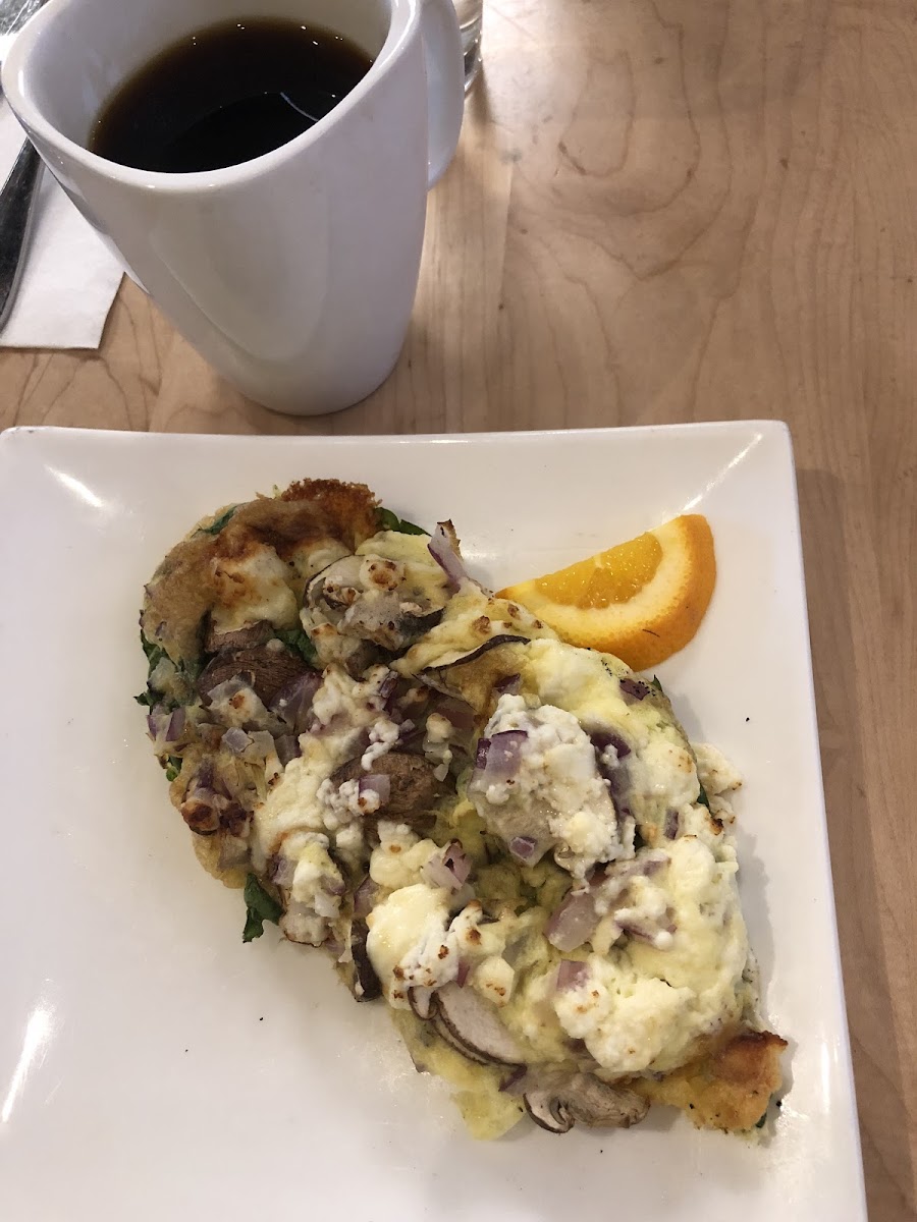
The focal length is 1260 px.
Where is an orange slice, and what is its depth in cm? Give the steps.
Pixel: (630, 594)
Edges: (539, 618), (715, 567)
Size in the image = √((715 - 539)² + (618 - 567)²) = 183 px
Actual size ≈ 4.8 cm
Depth = focal length · actual size / size in the image = 1260 · 4.8 / 183 = 33.0 cm
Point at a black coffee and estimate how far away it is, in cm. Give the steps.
Pixel: (226, 96)
Edges: (90, 142), (361, 51)
Size in the image = √((361 - 90)² + (142 - 51)²) = 286 px
Actual size ≈ 7.3 cm
Depth = focal length · actual size / size in the image = 1260 · 7.3 / 286 = 32.2 cm
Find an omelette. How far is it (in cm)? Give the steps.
Pixel: (460, 818)
Edges: (185, 539), (758, 1125)
Size in the image = √((758 - 185)² + (1125 - 539)²) = 820 px
Actual size ≈ 18.9 cm
Depth = focal length · actual size / size in the image = 1260 · 18.9 / 820 = 29.0 cm
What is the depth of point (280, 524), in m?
0.327
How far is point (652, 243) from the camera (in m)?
0.425
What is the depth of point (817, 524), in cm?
36.8
